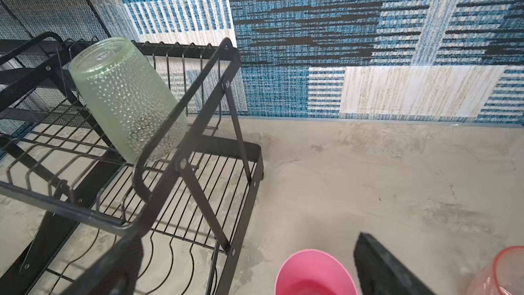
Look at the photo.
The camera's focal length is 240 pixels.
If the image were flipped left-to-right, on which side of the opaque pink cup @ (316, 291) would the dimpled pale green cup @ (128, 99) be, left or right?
right
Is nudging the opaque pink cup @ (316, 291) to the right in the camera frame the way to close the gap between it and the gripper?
no
